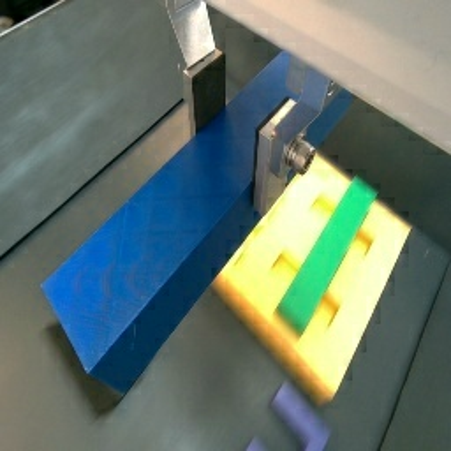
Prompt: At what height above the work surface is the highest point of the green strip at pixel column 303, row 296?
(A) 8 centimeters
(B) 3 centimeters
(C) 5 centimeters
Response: (A)

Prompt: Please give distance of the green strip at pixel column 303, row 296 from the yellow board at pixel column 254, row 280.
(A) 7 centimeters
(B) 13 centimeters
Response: (A)

